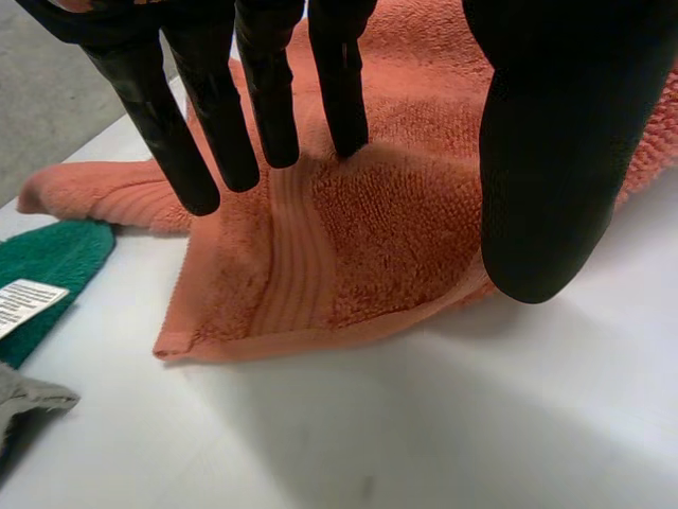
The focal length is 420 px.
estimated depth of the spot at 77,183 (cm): 25.9
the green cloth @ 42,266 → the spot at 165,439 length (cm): 16.4
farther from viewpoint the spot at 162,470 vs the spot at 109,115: spot at 109,115
